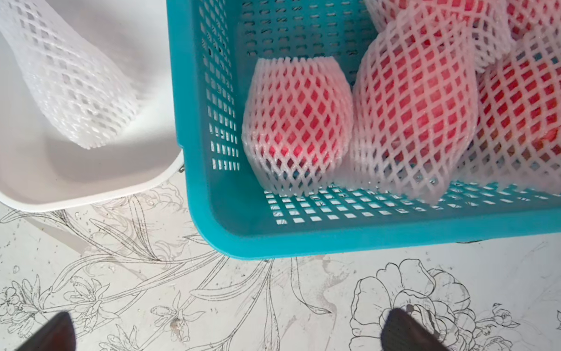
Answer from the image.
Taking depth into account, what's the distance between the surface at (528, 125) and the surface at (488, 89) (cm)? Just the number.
3.4
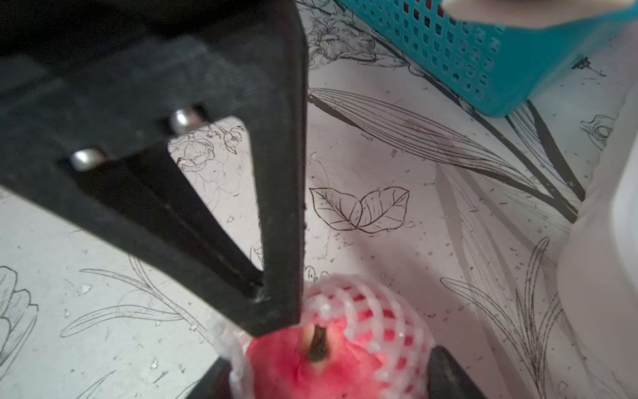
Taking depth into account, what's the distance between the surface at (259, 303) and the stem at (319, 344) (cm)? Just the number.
2.3
